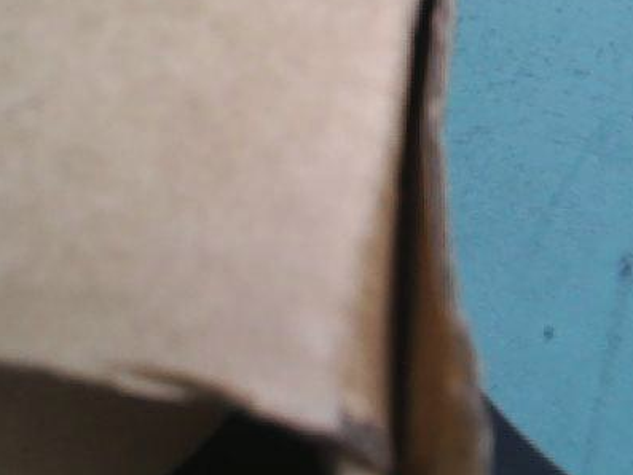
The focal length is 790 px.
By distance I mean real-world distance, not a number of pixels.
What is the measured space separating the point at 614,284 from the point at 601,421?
0.148 ft

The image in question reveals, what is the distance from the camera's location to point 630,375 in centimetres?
25.8

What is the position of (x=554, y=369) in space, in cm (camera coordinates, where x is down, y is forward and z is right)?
(4.2, 25.7, 7.6)

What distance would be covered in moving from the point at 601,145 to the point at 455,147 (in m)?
0.055

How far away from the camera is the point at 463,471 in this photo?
7.7 centimetres

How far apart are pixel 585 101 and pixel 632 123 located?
0.019m

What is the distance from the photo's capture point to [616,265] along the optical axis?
0.270 metres

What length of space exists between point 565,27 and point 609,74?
0.025 metres

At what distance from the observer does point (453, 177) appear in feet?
0.907

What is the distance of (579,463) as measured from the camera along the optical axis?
0.814 ft

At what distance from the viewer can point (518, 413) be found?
25.2cm

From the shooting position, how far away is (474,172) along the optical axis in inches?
10.93

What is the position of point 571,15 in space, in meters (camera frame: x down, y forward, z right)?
(-0.088, 0.302, 0.101)

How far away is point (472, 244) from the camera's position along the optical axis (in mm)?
269

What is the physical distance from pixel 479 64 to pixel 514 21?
25mm

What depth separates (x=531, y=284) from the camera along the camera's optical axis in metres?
0.266

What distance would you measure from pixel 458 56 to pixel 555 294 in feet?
0.313

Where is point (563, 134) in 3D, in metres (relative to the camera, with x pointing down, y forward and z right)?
(-0.038, 0.285, 0.091)
